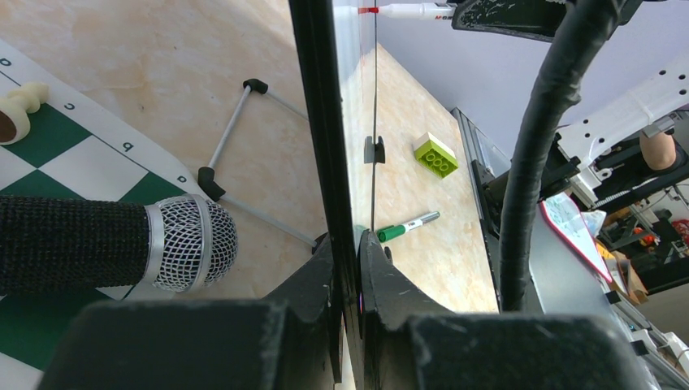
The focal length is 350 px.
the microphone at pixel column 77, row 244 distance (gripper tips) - 11 centimetres
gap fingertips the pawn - 18 centimetres
